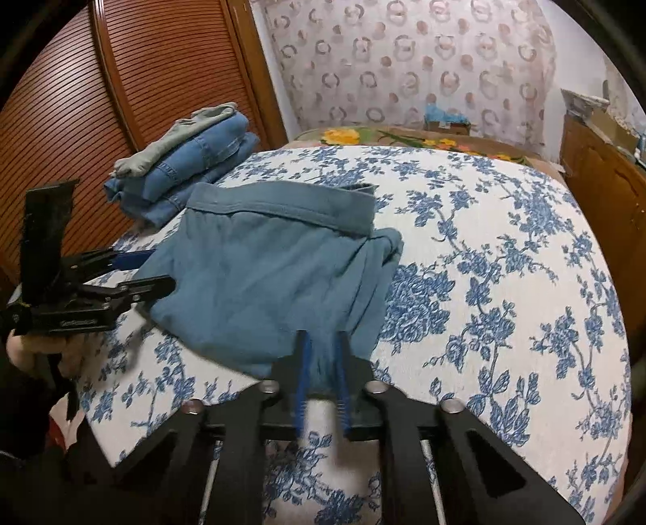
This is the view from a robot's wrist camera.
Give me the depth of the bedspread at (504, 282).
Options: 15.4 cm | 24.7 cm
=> 15.4 cm
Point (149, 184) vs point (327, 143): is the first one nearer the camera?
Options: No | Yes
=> Yes
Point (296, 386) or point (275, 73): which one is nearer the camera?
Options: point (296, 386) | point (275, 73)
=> point (296, 386)
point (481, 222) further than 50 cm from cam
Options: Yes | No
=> No
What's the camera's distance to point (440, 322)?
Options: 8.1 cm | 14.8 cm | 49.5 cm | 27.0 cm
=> 14.8 cm
